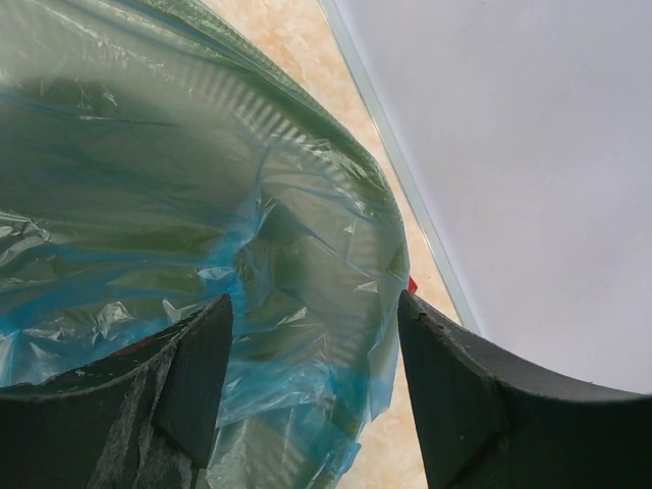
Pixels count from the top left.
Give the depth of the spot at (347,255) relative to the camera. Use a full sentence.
Seen from the camera, the spot at (347,255) lies at a depth of 193 mm.

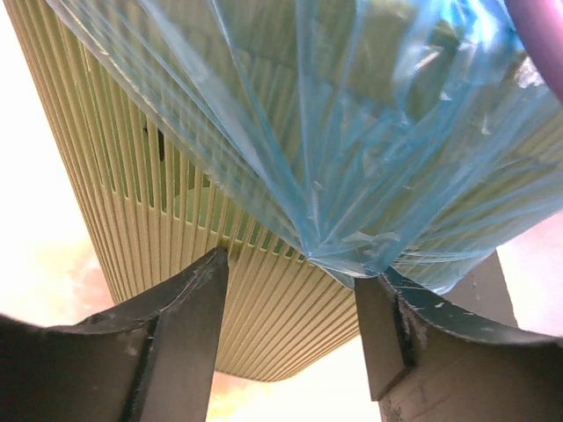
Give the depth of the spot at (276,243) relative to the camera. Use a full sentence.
Seen from the camera, the spot at (276,243) lies at a depth of 136 mm.

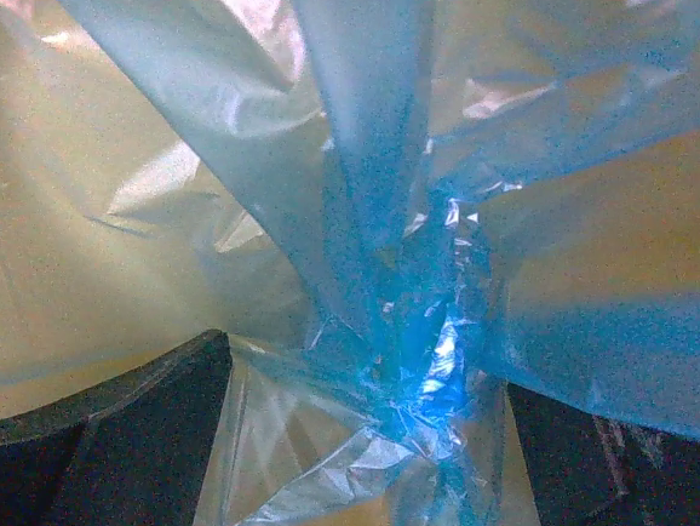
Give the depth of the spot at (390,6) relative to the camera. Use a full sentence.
Seen from the camera, the spot at (390,6) lies at a depth of 159 mm.

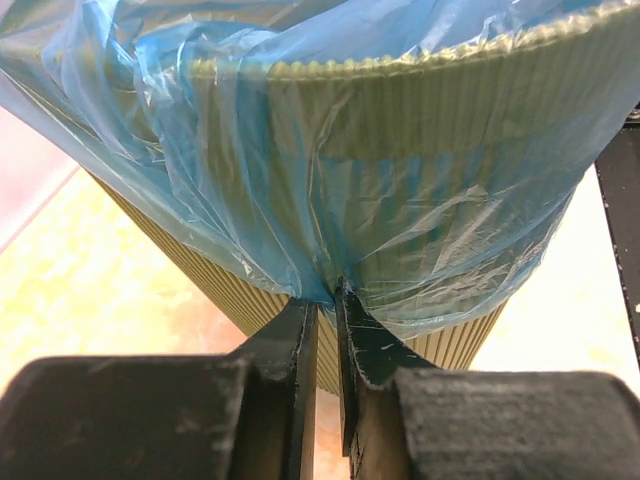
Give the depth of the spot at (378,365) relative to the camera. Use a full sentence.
Seen from the camera, the spot at (378,365) lies at a depth of 73 mm.

